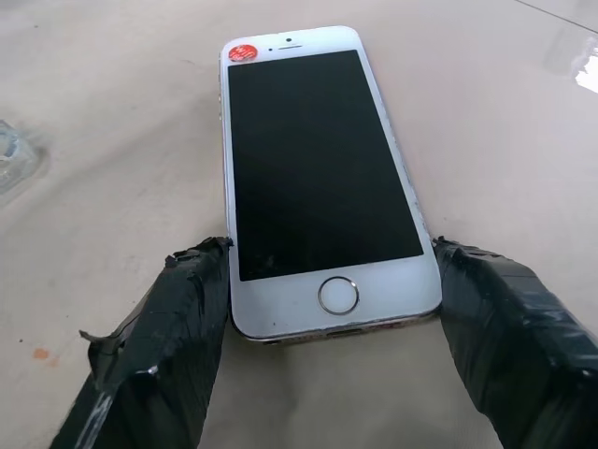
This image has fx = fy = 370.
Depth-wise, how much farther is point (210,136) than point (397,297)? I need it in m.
0.039 m
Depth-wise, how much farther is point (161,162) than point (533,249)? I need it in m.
0.028 m
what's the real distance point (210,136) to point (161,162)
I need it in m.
0.020 m
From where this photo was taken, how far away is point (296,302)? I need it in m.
0.095 m
